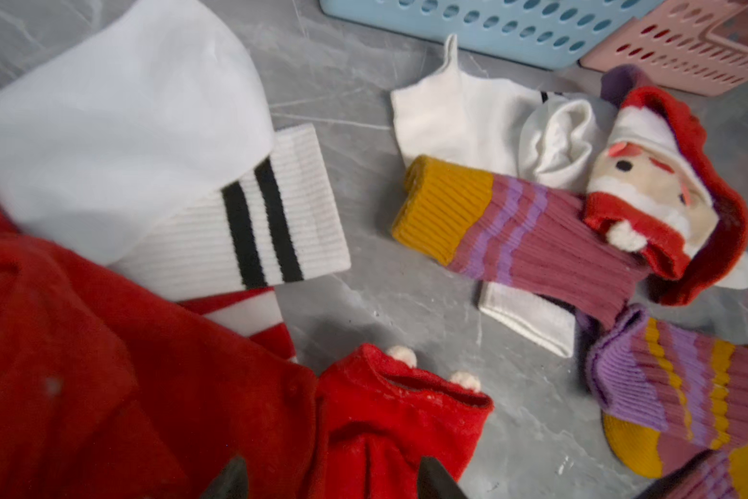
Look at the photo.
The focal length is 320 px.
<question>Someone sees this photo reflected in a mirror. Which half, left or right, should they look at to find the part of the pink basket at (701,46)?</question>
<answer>left</answer>
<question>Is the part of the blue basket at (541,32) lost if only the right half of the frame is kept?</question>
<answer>no</answer>
